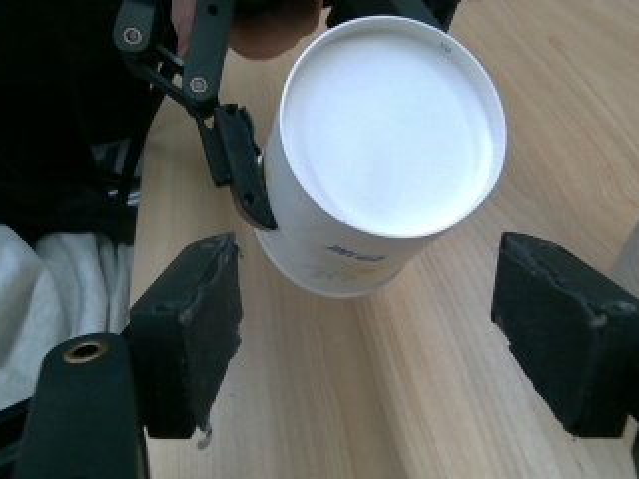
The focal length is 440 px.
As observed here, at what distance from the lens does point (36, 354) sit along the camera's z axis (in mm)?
243

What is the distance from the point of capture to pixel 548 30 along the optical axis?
1.149 feet

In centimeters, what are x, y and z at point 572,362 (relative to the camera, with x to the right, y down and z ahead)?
(4.1, 2.0, 7.0)

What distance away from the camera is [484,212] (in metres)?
0.259

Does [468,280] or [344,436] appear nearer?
[344,436]

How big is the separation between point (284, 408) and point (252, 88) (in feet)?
0.931

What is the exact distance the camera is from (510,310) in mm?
87

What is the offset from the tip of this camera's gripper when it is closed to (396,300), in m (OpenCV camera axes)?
(0.030, 0.027, 0.126)

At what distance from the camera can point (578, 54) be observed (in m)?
0.325

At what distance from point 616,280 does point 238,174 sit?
0.166 meters

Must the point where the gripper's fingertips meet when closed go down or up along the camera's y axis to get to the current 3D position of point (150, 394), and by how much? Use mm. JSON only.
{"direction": "down", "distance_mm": 18}

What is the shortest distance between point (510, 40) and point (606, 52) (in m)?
0.072

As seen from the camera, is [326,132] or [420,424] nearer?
[326,132]

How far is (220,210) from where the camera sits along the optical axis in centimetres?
31.0

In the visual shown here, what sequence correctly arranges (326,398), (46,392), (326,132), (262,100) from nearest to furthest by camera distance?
(46,392) → (326,132) → (326,398) → (262,100)

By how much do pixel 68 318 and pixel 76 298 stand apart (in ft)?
0.050

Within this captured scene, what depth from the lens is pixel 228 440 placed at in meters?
0.214

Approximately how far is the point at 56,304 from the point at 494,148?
0.864 ft

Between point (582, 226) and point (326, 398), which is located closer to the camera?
point (326, 398)

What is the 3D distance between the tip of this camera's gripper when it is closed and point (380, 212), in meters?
0.014

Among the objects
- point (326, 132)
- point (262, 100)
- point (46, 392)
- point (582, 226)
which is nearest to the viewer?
point (46, 392)

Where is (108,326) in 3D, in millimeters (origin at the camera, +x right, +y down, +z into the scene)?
(-133, 55, 278)

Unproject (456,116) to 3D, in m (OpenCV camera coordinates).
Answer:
(0.038, -0.034, 0.119)

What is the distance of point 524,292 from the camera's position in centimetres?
8.2

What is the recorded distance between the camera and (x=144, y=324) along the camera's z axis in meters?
0.066

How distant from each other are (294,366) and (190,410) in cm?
16.5

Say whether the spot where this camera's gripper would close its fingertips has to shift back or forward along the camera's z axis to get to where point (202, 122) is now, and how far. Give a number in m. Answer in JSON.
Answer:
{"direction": "forward", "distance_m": 0.026}
